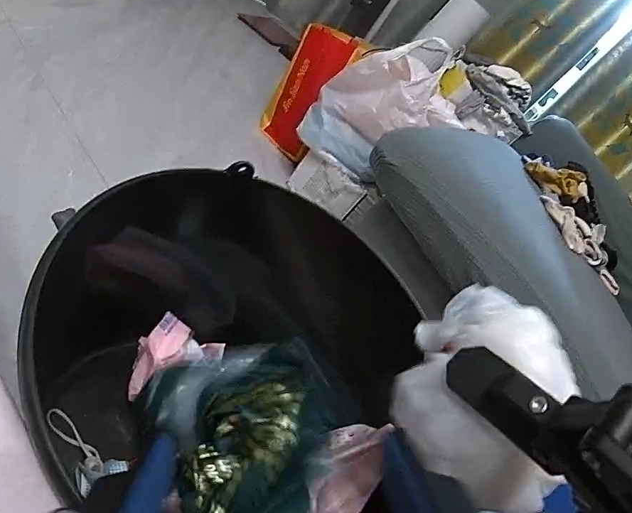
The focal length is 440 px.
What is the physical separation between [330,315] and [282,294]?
0.04m

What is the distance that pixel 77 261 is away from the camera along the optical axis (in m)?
0.16

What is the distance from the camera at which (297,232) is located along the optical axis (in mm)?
263

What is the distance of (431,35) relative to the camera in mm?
1464

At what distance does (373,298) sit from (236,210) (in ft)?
0.33

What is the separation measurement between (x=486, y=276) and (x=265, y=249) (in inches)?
15.59

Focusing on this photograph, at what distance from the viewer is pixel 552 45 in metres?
1.40

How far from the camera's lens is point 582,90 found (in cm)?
137.9

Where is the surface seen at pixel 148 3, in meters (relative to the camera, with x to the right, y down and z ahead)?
(-0.600, -1.003, 1.387)

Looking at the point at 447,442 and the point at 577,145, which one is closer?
the point at 447,442

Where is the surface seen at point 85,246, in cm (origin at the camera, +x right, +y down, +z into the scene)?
(-9.5, -0.7, 16.4)

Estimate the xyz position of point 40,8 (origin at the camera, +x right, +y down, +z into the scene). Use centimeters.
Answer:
(-80.9, -82.3, 100.3)

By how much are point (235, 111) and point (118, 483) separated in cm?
119.3

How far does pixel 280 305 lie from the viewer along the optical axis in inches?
11.16

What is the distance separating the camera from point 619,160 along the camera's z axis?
4.478 feet

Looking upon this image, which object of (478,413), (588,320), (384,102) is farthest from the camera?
(384,102)

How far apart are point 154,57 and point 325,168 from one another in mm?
643

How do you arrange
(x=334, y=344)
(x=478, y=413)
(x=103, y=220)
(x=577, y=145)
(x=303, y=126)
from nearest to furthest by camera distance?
1. (x=478, y=413)
2. (x=103, y=220)
3. (x=334, y=344)
4. (x=303, y=126)
5. (x=577, y=145)

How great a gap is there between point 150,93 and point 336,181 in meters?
0.52

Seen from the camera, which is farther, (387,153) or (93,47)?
(93,47)

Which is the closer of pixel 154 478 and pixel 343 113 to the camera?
pixel 154 478

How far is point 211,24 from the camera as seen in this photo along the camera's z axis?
153.2cm

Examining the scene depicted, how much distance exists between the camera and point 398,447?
0.10 metres
